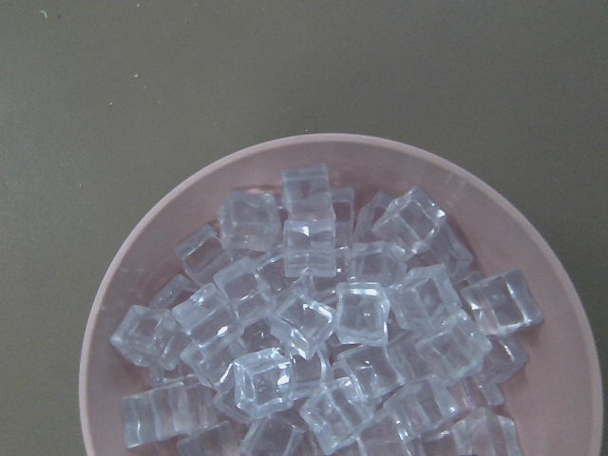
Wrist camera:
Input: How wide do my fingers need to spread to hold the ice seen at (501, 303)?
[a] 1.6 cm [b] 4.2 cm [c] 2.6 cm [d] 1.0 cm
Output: c
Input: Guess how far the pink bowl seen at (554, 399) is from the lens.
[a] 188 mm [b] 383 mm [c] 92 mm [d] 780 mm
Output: a
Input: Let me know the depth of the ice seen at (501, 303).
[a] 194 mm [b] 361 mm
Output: a
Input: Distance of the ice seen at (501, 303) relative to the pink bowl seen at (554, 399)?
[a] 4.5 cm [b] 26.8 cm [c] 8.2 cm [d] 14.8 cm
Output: a
